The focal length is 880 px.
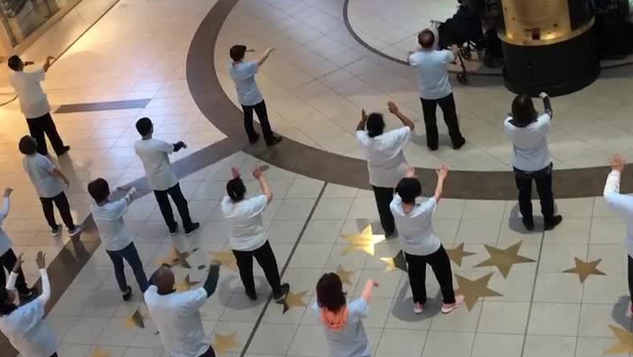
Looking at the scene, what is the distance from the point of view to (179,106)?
11.4m

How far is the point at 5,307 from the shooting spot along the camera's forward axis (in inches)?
243

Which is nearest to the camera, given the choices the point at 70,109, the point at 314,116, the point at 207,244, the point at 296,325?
the point at 296,325

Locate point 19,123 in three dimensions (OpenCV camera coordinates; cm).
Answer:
(-418, -76, 1214)

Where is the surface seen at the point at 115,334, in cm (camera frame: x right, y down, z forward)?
(-179, 139, 783)

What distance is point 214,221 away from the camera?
9.00 metres

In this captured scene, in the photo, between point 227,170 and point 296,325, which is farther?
point 227,170

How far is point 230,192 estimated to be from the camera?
683 cm

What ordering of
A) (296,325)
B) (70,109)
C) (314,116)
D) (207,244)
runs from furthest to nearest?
(70,109) > (314,116) > (207,244) > (296,325)

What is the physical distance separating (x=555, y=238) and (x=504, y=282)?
2.15 ft

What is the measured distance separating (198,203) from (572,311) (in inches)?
161

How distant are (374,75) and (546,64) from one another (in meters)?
2.25

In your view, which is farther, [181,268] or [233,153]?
[233,153]

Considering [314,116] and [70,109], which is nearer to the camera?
[314,116]

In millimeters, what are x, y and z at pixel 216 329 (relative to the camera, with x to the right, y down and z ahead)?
(-852, 1282, 7538)

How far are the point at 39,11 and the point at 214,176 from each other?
7249mm

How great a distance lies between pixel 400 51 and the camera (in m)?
11.3

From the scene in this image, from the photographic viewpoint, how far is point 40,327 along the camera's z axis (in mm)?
6504

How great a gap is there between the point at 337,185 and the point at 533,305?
2.62m

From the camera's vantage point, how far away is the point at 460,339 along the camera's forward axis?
22.4ft

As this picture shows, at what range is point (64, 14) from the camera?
612 inches

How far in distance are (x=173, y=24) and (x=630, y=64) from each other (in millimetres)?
7258

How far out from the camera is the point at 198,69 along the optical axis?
12.4 meters
